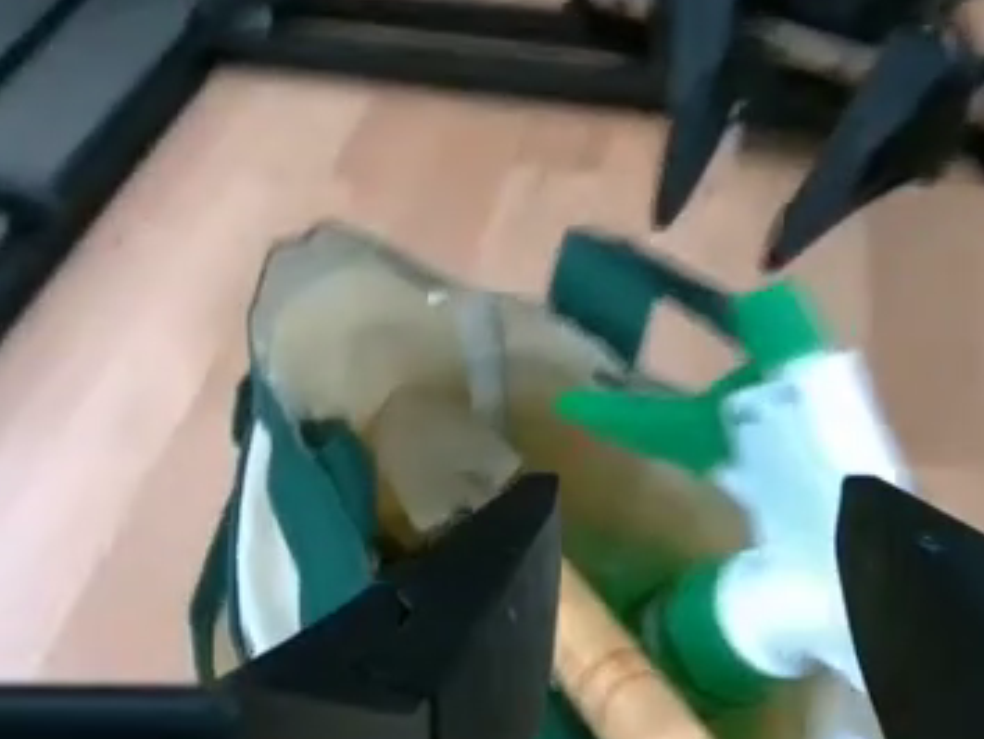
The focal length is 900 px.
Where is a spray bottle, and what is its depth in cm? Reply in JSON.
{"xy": [788, 473], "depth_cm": 15.9}
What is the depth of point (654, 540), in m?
0.207
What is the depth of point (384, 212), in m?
0.455
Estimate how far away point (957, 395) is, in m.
0.386
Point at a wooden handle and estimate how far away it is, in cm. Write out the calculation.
Location: (621, 679)
Edge pixels: (584, 719), (652, 666)
Apparent span = √((652 − 584)² + (719 − 666)²) = 86 px
Physical span ≈ 1.6 cm
Distance = focal length × physical span / apparent span = 900 × 1.6 / 86 = 16.7 cm
